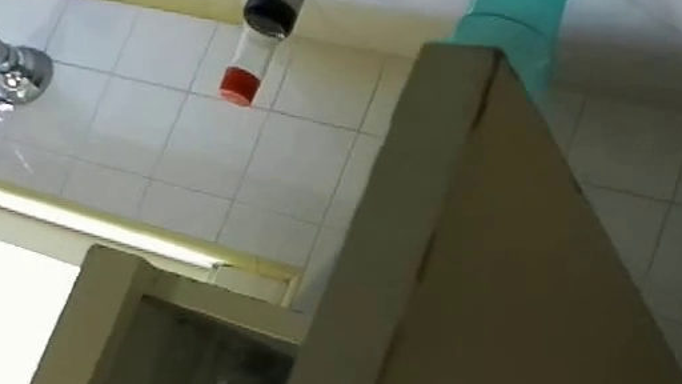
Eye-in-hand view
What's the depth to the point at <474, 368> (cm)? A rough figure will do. About 23 cm
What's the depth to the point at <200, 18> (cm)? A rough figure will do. About 115 cm
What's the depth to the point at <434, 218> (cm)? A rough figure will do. About 20 cm
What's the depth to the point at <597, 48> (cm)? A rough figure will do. About 87 cm
